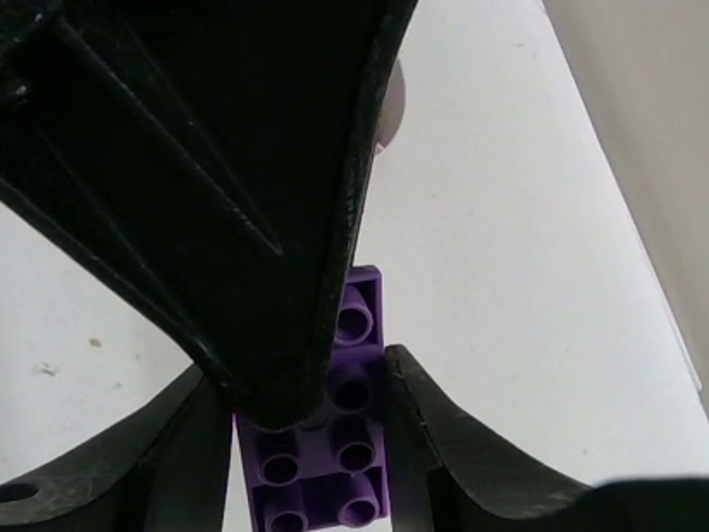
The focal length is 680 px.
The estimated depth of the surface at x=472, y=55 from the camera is 0.60 metres.
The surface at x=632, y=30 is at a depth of 0.65 metres.
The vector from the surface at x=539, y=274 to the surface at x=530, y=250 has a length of 0.02 metres.
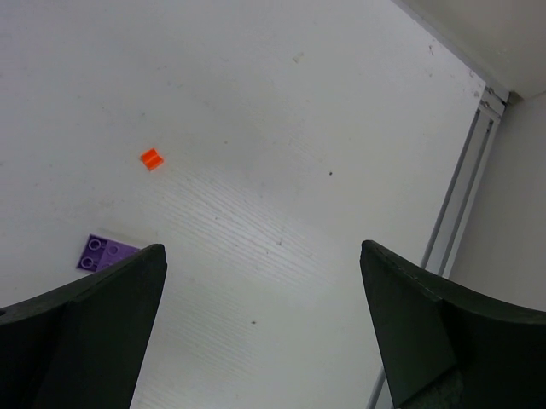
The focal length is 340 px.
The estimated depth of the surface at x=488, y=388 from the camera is 0.06 metres.
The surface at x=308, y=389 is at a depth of 0.35 metres.
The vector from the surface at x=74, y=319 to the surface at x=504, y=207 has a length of 0.53 metres.
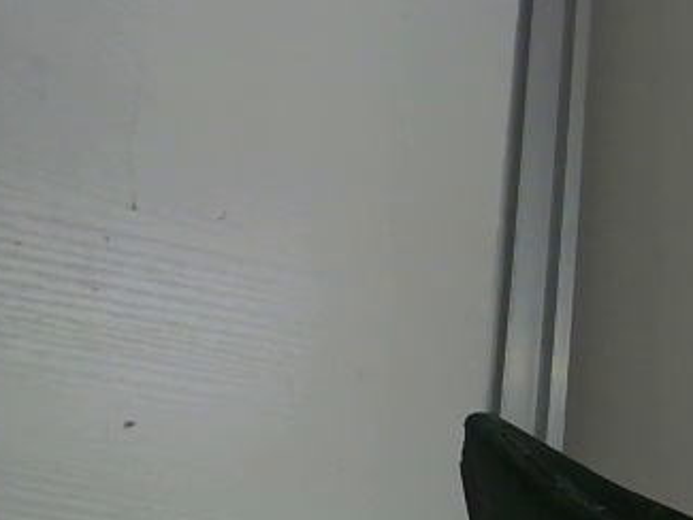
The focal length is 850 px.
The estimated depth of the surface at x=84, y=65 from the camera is 0.33 metres.
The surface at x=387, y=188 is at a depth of 0.39 metres.
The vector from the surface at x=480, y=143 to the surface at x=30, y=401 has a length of 0.25 metres.
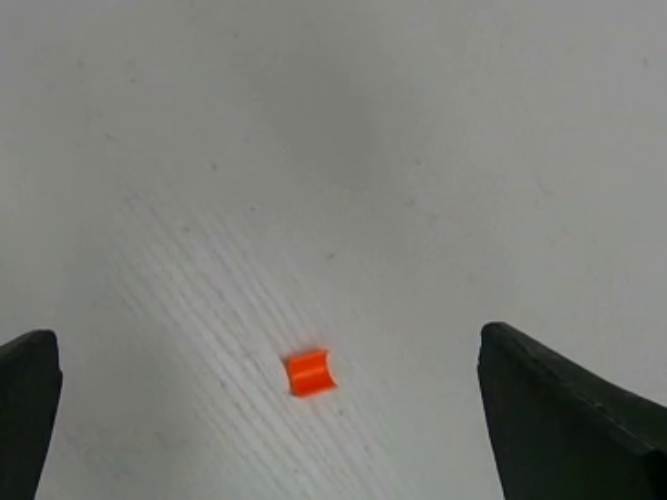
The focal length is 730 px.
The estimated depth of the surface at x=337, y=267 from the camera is 0.30 metres.
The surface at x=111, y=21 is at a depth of 0.28 metres.
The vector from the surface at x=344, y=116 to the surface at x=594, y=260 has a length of 0.14 metres.
